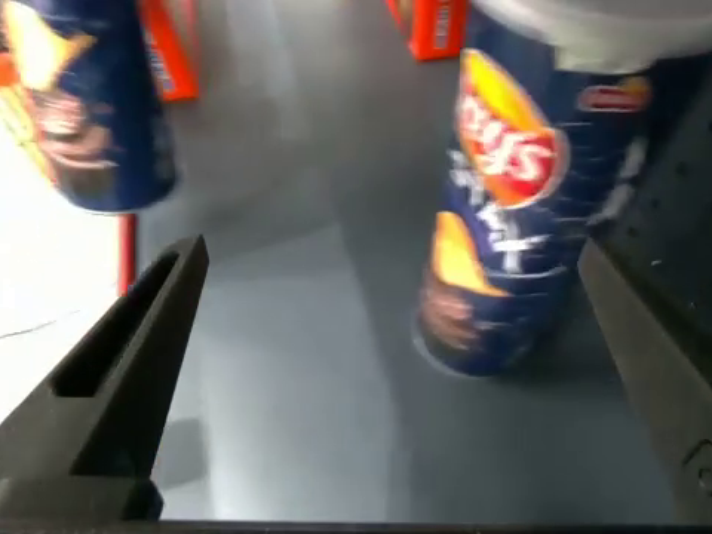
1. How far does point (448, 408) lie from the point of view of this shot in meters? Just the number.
0.272
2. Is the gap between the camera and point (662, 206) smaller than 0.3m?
Yes.
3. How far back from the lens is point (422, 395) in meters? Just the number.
0.276
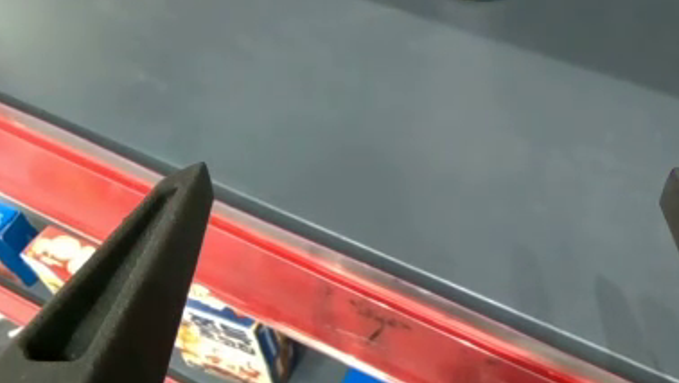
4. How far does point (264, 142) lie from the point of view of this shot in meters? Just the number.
0.274
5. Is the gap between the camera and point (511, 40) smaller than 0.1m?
No.
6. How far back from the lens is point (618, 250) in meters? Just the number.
0.237
